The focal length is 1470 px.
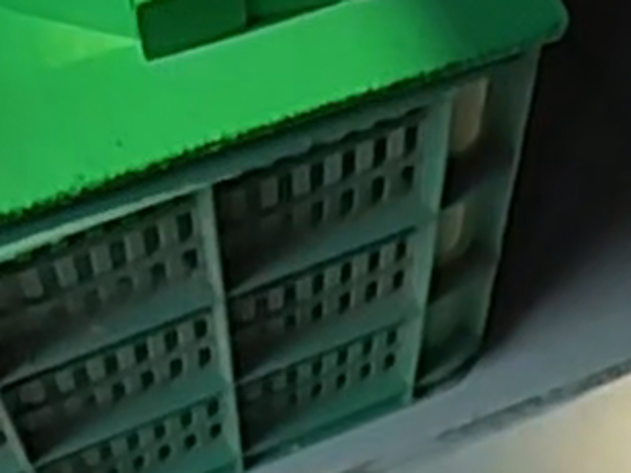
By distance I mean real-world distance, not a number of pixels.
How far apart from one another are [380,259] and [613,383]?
0.21 metres

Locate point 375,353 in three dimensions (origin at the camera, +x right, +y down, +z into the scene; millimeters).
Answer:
(31, 61, 761)

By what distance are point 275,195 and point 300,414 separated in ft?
0.73

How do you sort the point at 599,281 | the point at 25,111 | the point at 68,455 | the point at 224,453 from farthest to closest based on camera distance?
the point at 599,281 → the point at 224,453 → the point at 68,455 → the point at 25,111

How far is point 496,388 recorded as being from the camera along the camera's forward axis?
2.665 ft

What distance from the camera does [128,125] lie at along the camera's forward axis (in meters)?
0.51

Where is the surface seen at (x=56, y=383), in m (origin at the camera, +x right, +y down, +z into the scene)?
(-0.112, 0.064, 0.638)

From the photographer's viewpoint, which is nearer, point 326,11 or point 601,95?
point 326,11

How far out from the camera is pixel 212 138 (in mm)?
510

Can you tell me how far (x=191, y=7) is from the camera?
1.684ft

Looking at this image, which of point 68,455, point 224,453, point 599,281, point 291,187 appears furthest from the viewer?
point 599,281

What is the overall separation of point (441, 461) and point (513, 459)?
0.127 feet

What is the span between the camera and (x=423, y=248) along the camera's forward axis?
656 millimetres

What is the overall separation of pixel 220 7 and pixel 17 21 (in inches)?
2.95

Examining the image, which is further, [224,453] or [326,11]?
[224,453]

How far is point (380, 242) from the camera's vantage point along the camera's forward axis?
642 millimetres

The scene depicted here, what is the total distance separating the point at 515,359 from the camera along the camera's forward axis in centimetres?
82.4

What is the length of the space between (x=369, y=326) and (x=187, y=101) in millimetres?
223

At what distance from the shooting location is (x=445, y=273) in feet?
2.32

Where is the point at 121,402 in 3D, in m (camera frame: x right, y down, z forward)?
(-0.088, 0.076, 0.674)

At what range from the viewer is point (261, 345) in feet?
2.24

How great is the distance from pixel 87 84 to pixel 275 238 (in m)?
0.12

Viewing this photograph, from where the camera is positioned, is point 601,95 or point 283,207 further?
point 601,95
